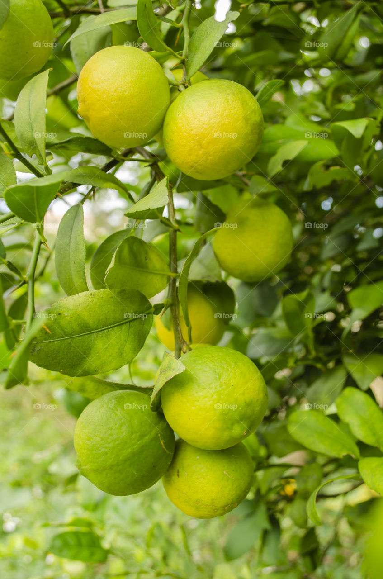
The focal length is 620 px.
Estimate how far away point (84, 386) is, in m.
0.401
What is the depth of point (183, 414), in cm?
34.3
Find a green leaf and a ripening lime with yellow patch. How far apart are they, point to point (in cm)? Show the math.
Green leaf: at (92, 332), depth: about 35.4 cm
Ripening lime with yellow patch: at (215, 398), depth: about 34.0 cm
Gap across the image: about 7.8 cm
Depth gap = 35.4 - 34.0 = 1.4 cm
Total distance = sqrt(gap across the image^2 + depth gap^2) = sqrt(7.8^2 + 1.4^2) = 7.9 cm
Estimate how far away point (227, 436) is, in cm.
34.2
